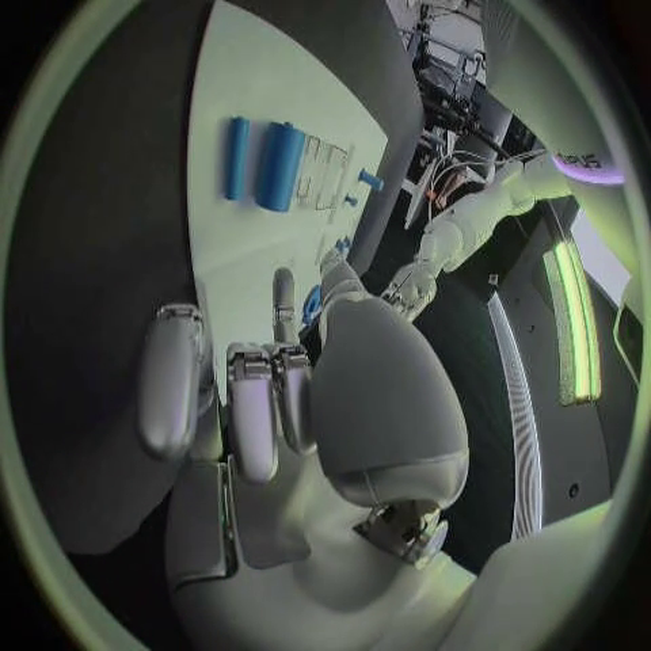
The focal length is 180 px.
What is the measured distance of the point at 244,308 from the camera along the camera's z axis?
212 millimetres

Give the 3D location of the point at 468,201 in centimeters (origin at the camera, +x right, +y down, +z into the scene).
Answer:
(38.2, -25.7, 34.4)

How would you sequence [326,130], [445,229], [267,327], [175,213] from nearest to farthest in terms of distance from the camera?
1. [175,213]
2. [326,130]
3. [267,327]
4. [445,229]

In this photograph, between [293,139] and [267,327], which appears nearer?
[293,139]

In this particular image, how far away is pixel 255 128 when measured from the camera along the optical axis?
0.11m

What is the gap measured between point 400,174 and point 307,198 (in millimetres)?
525

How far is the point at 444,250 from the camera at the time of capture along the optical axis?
1.188 feet

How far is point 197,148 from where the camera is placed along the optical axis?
0.09 metres

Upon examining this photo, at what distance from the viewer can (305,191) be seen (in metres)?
0.19

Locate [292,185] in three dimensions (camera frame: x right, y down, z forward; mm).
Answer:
(-24, -94, 137)

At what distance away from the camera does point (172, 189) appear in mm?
87

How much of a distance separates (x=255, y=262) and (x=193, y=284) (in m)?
0.07

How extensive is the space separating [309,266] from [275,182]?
18.8 cm

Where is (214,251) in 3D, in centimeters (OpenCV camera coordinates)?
(-9.4, -5.2, 14.2)

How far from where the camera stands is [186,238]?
114 mm

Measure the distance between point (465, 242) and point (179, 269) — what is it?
0.54 metres

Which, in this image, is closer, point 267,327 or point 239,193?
point 239,193

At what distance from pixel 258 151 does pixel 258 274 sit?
0.11m

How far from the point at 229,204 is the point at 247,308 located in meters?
0.11

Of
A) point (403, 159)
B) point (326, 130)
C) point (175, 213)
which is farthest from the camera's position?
point (403, 159)

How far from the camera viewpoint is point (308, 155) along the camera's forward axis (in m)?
0.16

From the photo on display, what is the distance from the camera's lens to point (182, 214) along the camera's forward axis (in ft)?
0.34

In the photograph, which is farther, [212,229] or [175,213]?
[212,229]
